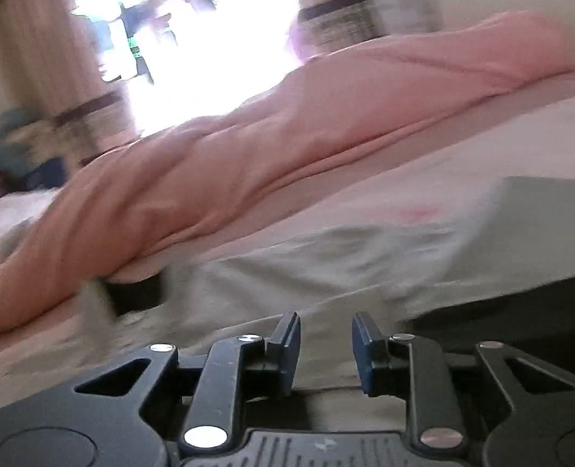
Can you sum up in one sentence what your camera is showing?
My black gripper is at the bottom of the view, in front of rumpled fabric in pink, grey and black.

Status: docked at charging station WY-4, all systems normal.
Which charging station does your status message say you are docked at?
I am docked at charging station WY-4.

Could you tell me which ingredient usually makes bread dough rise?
Yeast

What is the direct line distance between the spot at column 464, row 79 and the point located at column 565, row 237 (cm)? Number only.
48.0

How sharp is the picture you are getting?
Soft and blurry, especially in the background

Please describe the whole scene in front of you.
Soft, rumpled fabric fills most of the view, with a pinkish fold running across the upper part and greyish and black cloth below it. The black parts of my gripper reach in from the bottom edge. Behind the fabric, the background is blurred, with a bright patch near the top.

